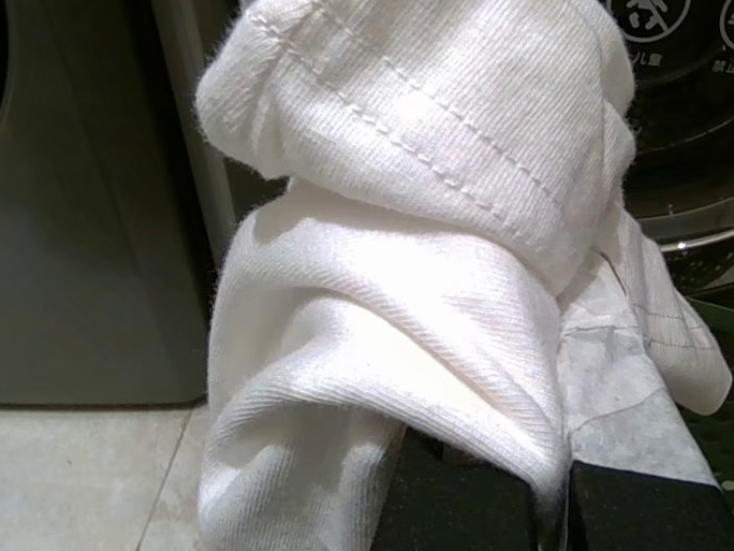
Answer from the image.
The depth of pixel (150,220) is 67.0 cm.
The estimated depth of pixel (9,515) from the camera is 79.4 cm.
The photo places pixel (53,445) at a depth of 85.1 cm.
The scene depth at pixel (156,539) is 76.6 cm.
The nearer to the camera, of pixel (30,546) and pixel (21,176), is pixel (21,176).
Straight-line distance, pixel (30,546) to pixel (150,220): 37.4 cm.
